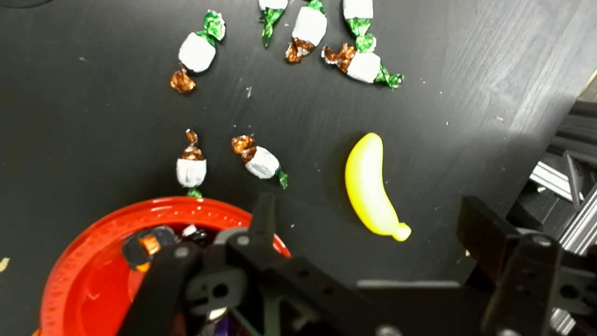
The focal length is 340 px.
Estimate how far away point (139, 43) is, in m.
0.242
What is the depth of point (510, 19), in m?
0.270
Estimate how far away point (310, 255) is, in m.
0.308
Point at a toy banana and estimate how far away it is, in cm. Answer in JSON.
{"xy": [371, 204], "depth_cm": 28.0}
